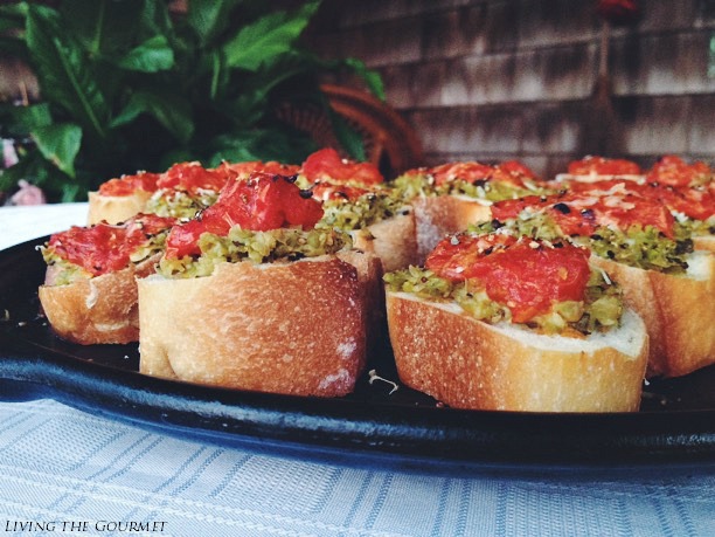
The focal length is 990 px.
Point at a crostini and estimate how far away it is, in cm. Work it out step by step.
Position in the image: (515, 328)
Endpoints: (387, 300), (646, 356)
Size in pixels = √((646 - 387)² + (356 - 300)²) = 265 px
Actual size ≈ 7.1 cm
Depth = focal length × actual size / size in pixels = 990 × 7.1 / 265 = 26.5 cm
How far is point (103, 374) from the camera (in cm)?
23.6
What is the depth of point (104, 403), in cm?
23.6
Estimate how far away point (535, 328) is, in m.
0.26
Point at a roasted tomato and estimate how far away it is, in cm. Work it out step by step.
Position in the image: (592, 211)
Endpoints: (492, 206), (672, 215)
Size in pixels = √((672 - 492)² + (215 - 206)²) = 180 px
Actual size ≈ 5.9 cm
Depth = focal length × actual size / size in pixels = 990 × 5.9 / 180 = 32.5 cm
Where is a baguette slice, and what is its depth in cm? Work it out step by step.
Position in the image: (513, 362)
Endpoints: (391, 341), (641, 380)
Size in pixels = √((641 - 391)² + (380 - 341)²) = 253 px
Actual size ≈ 6.8 cm
Depth = focal length × actual size / size in pixels = 990 × 6.8 / 253 = 26.6 cm
